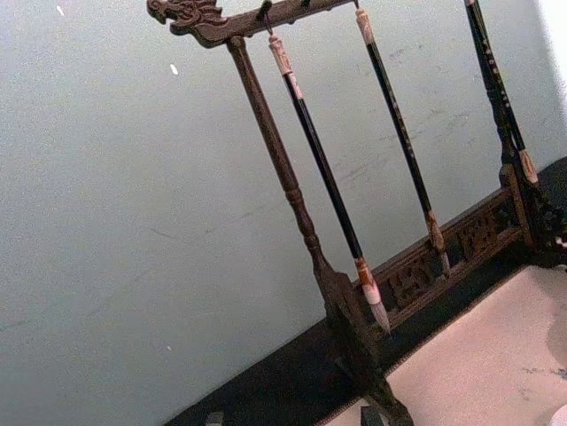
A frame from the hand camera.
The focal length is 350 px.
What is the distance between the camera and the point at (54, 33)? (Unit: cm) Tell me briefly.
The z-distance from the camera to the point at (54, 33) is 33.5 cm.
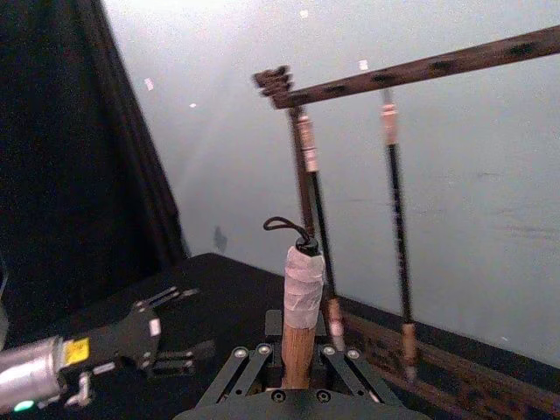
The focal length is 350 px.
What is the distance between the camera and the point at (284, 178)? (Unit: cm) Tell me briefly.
The z-distance from the camera to the point at (284, 178) is 60.7 cm.
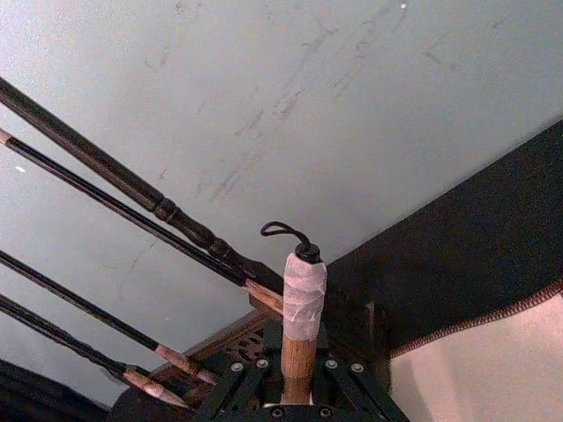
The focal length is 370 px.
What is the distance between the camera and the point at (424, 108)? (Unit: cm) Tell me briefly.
The z-distance from the camera to the point at (424, 108) is 31.5 cm.
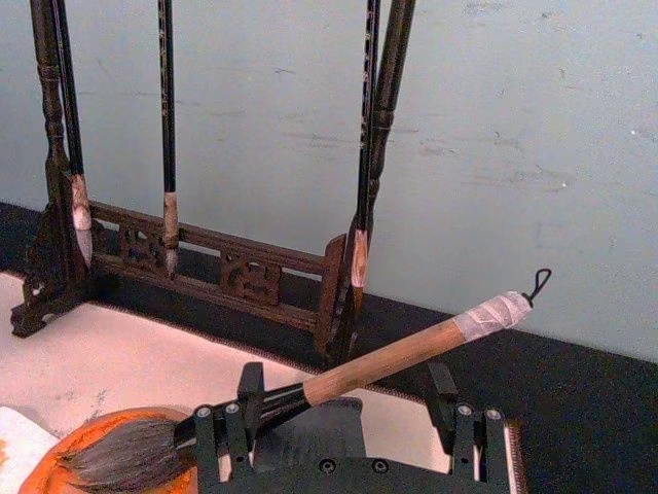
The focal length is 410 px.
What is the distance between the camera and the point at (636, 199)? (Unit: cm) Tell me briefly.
The z-distance from the camera to the point at (636, 199) is 35.0 cm.
